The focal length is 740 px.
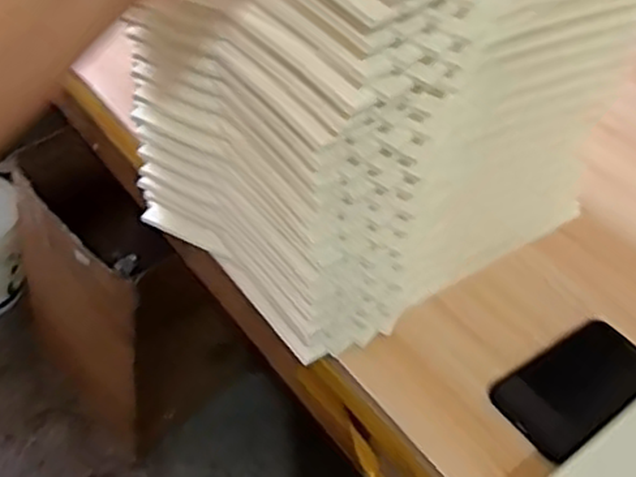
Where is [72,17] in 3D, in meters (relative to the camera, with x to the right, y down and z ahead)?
(-0.105, -0.094, 0.302)

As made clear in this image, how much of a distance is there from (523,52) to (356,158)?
16.1 cm

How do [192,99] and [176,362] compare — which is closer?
[192,99]

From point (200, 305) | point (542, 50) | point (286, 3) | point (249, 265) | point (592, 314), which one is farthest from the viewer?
point (200, 305)

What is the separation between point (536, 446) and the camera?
0.606 m

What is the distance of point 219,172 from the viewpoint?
2.045 ft

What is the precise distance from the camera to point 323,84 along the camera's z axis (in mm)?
462

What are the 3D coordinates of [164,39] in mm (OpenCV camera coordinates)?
(-123, -159, 572)

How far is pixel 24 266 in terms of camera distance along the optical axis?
1503mm

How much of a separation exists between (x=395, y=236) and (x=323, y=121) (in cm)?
13.7

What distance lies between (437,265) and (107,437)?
921mm

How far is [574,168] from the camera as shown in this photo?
75.4 centimetres

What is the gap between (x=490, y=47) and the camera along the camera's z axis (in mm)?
510

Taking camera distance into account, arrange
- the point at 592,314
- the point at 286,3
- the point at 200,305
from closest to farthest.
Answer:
the point at 286,3
the point at 592,314
the point at 200,305

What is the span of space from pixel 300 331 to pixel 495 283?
21.5 centimetres

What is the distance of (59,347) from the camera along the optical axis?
4.868 ft

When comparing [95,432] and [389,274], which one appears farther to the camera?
[95,432]

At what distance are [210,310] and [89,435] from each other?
1.121ft

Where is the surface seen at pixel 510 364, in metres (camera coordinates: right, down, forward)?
(0.160, 0.103, 0.654)

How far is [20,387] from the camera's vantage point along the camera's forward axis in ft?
4.731

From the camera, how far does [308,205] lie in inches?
20.93

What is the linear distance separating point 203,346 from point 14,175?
45.2 cm

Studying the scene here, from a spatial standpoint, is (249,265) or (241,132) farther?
(249,265)
